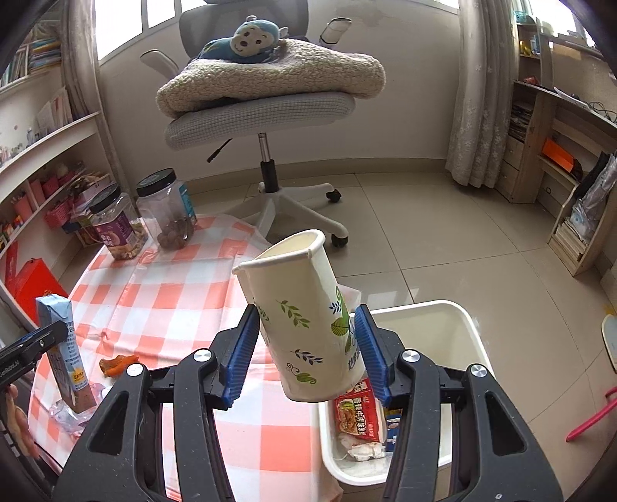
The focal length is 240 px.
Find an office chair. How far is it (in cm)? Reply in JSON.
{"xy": [266, 112], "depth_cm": 42.3}
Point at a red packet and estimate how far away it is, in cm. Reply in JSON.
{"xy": [357, 413], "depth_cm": 34.2}
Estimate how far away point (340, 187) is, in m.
1.16
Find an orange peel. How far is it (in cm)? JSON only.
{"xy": [118, 363], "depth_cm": 24.1}
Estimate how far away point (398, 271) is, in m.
0.71
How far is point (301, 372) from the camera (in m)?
0.11
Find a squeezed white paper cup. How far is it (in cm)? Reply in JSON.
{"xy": [305, 321], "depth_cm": 10.5}
